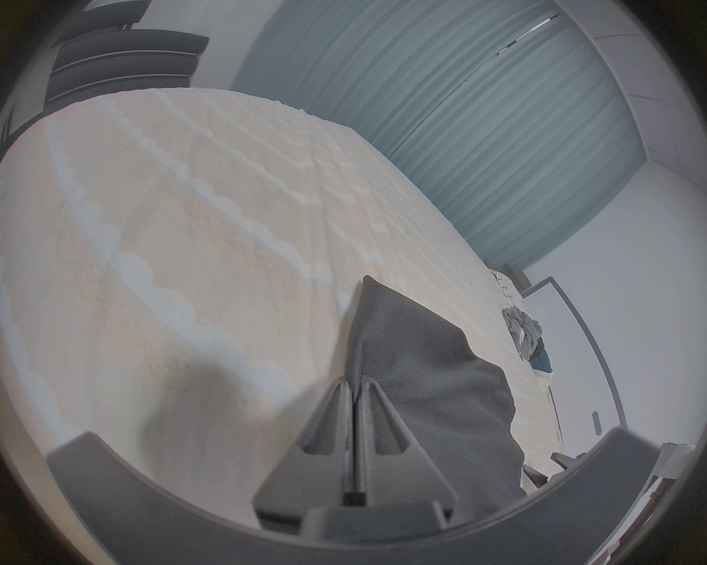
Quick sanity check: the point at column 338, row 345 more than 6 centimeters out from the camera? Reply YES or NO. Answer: YES
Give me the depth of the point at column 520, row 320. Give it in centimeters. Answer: Close to 62.2 centimeters.
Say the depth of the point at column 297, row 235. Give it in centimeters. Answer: That's 13.7 centimeters.
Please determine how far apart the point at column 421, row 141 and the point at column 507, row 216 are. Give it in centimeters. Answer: approx 97.7 centimeters
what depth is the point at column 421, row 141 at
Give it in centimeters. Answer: About 118.1 centimeters.
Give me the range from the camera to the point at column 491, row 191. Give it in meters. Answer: Maybe 1.257 meters.
